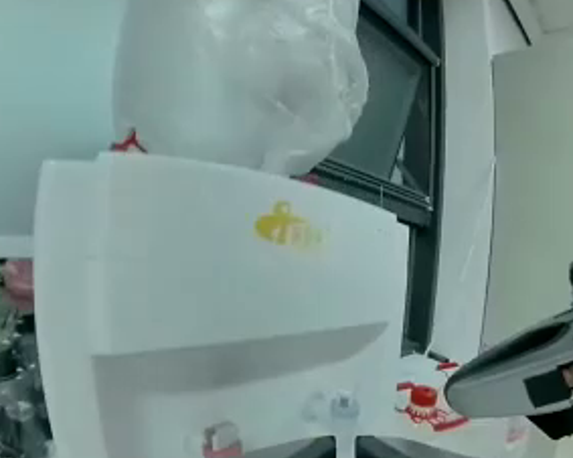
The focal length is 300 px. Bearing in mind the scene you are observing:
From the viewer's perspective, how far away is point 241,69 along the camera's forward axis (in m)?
0.249

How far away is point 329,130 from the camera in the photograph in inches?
11.69

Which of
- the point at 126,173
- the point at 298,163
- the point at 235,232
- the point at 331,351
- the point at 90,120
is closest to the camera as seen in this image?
the point at 126,173

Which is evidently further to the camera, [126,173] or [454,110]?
[454,110]

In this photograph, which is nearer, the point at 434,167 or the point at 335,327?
the point at 335,327

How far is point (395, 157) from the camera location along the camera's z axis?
1.548 meters

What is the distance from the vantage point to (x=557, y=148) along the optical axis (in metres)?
1.034

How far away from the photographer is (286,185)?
0.227m

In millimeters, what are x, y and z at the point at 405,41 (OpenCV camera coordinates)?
(567, -988, 1424)

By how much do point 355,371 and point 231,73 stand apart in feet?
0.933

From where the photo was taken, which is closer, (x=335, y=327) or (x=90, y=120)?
(x=335, y=327)

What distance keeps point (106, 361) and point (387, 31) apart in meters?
1.722

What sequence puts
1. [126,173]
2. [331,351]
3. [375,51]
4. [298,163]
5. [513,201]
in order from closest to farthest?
[126,173], [331,351], [298,163], [513,201], [375,51]

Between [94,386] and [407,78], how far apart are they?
1.859 meters

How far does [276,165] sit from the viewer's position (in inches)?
12.45

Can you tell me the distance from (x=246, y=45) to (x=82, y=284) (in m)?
0.208

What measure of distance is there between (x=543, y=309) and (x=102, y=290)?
1.472 m

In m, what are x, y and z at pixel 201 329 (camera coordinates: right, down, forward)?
(-0.054, 0.060, 0.183)

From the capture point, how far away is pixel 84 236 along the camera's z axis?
0.152 m

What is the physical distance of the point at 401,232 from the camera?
1.023 feet

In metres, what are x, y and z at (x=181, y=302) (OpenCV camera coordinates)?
(-0.063, 0.042, 0.177)

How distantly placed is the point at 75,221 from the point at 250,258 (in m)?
0.104

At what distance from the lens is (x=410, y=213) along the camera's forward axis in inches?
54.21
